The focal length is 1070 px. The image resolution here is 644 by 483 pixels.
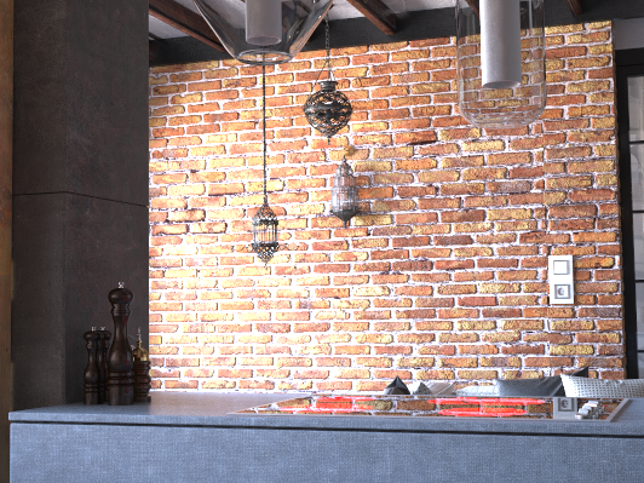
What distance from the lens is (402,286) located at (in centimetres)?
600

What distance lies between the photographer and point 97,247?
268 cm

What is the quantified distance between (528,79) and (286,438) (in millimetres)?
925

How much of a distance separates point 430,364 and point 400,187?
3.30 feet

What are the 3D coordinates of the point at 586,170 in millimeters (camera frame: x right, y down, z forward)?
(1403, -379, 5688)

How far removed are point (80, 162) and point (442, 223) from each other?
11.7 feet

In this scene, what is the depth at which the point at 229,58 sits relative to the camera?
641 cm

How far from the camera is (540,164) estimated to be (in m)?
5.78

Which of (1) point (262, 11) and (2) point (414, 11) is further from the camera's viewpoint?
(2) point (414, 11)

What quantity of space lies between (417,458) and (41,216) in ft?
3.67

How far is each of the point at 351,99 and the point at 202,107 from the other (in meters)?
0.95

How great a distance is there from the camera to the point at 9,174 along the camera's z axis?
259cm

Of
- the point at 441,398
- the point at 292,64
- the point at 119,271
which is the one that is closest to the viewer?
the point at 441,398

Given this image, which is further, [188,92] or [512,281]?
[188,92]

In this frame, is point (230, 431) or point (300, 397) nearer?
point (230, 431)

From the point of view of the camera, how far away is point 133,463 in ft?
7.29

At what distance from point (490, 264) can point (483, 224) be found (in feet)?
0.73

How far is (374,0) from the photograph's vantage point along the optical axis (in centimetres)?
568

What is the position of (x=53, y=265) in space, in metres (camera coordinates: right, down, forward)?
(-0.64, 0.06, 2.56)

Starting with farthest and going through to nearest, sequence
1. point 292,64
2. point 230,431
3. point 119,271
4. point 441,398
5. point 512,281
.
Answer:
point 292,64
point 512,281
point 119,271
point 441,398
point 230,431

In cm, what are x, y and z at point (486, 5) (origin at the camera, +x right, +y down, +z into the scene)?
(36, -51, 233)

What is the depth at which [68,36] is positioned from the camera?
8.50 feet

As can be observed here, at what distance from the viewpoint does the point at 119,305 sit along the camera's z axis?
8.15 feet
